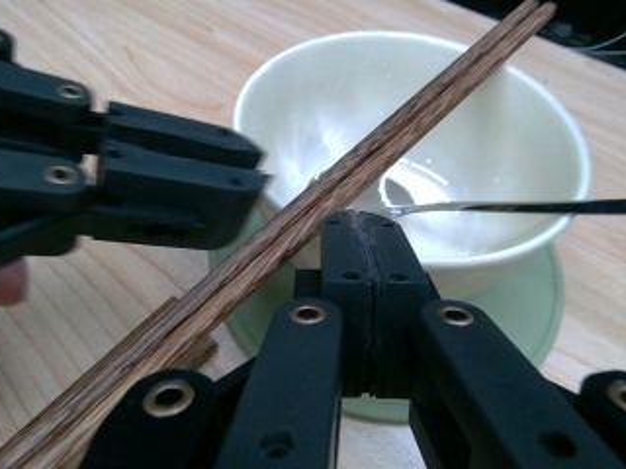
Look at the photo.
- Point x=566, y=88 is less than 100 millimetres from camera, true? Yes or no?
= No.
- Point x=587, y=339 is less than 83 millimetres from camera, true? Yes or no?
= No.
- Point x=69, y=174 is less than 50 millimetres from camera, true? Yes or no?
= No.
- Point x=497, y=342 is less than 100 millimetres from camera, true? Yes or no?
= Yes.
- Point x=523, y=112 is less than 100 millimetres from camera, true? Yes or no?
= No.
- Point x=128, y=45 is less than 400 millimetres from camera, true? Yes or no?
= Yes.
